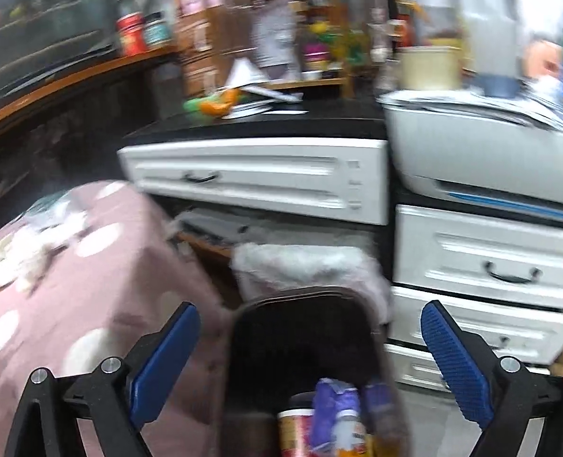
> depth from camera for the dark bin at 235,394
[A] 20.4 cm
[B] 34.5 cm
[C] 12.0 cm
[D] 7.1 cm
B
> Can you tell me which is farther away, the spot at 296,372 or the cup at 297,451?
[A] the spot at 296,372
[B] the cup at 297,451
A
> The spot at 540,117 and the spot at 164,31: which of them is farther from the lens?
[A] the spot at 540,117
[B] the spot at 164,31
B
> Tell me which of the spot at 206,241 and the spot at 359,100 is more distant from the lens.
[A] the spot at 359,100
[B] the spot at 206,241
B
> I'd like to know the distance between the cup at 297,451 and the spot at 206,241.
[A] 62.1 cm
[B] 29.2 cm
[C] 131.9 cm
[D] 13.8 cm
A
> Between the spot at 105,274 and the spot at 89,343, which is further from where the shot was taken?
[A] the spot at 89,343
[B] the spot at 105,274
B
